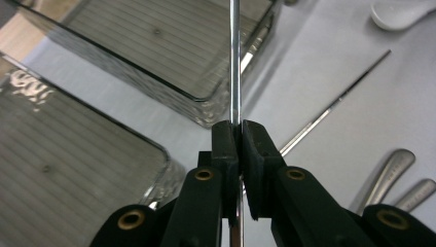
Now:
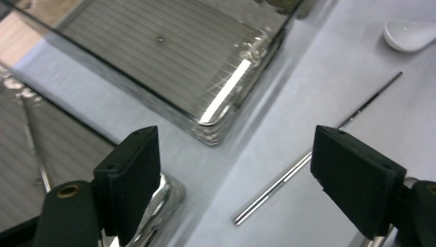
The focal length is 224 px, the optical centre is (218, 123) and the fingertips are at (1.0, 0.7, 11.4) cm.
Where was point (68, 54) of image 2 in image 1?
[70, 49]
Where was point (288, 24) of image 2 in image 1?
[274, 9]
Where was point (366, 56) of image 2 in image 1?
[355, 37]
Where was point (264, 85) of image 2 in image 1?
[258, 69]
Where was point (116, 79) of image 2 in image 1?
[117, 68]
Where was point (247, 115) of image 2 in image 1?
[242, 98]
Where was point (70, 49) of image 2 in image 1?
[73, 43]
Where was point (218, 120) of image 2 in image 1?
[211, 95]
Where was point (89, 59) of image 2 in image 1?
[92, 50]
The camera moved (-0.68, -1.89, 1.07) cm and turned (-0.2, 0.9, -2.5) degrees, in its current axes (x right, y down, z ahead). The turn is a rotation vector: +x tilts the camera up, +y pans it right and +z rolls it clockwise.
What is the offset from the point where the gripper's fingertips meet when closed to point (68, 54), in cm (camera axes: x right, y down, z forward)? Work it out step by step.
Match in image 1: (70, 49)
Lens distortion: small
Corrected for the turn = (70, 49) rotated by (0.2, -0.9, 2.5) degrees = (68, 41)
Shift in y = 41 - 54 = -13 px
Pixels from centre = 41 - 123 = -82 px
Depth = (focal length * move down - pixels from centre * move ahead) / shift = (224 * (-1.89) - (-82) * 1.07) / (-13) = (-423.36 - (-87.74)) / (-13) = -335.62 / (-13) = 25.8 cm
Right of the camera ≈ -17.4 cm
Down from the camera ≈ -8.1 cm
Offset = (right, down, depth) - fingertips = (-17.4, -8.1, 25.8) - (1.0, 0.7, 11.4) = (-18.4, -8.8, 14.4) cm
Between the fingers? no
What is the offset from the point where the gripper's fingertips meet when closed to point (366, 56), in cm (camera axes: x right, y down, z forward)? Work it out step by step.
Match in image 1: (355, 37)
Lens distortion: small
Corrected for the turn = (355, 37) rotated by (0.2, -0.9, 2.5) degrees = (354, 43)
Shift in y = 43 - 56 = -13 px
Pixels from centre = 43 - 123 = -80 px
Depth = (focal length * move down - pixels from centre * move ahead) / shift = (224 * (-1.89) - (-80) * 1.07) / (-13) = (-423.36 - (-85.6)) / (-13) = -337.76 / (-13) = 26.0 cm
Right of the camera ≈ 17.5 cm
Down from the camera ≈ -7.9 cm
Offset = (right, down, depth) - fingertips = (17.5, -7.9, 26.0) - (1.0, 0.7, 11.4) = (16.5, -8.6, 14.6) cm
Between the fingers? no
